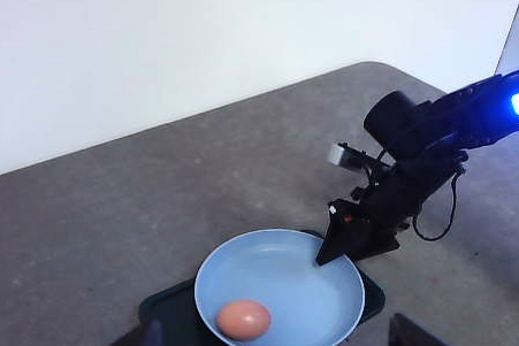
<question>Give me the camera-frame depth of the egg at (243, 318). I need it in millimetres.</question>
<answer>573</answer>
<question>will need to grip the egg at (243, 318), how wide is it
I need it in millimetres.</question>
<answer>59</answer>
